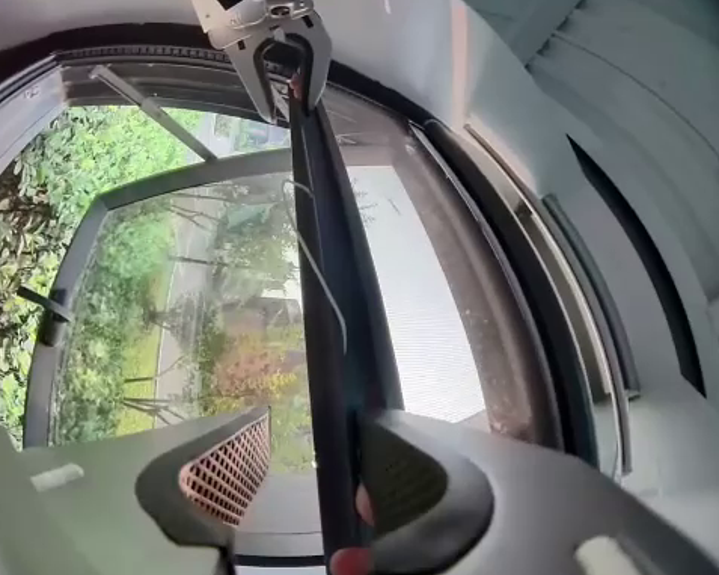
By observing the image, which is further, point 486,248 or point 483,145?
point 483,145

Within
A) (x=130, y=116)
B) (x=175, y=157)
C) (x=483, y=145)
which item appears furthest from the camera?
(x=483, y=145)

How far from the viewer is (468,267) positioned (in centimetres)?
35.2

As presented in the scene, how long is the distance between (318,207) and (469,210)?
31.4 centimetres

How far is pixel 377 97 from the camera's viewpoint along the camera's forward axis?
0.389 m

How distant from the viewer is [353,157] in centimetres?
48.7

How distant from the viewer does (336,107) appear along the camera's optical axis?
1.271 ft

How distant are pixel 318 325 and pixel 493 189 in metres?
0.403

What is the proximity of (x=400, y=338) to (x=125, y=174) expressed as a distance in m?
0.702

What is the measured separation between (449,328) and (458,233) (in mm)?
152

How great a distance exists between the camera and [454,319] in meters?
0.355

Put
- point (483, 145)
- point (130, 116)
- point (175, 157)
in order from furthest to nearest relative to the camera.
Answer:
1. point (483, 145)
2. point (175, 157)
3. point (130, 116)

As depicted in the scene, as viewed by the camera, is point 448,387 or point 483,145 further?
point 483,145

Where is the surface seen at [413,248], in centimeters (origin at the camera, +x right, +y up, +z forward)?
(9.6, 6.8, 40.4)

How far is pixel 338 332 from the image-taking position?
0.106 meters

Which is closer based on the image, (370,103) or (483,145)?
(370,103)

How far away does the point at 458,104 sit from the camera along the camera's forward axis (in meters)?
0.452

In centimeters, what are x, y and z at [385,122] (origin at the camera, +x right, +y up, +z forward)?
(6.6, 34.6, 43.6)

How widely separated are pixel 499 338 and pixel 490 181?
0.266 meters

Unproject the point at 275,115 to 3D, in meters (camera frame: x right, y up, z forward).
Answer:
(-0.087, 0.198, 0.215)

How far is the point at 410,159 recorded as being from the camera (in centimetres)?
46.6

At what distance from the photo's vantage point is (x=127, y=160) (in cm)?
32.3

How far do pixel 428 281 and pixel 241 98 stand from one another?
1.564ft
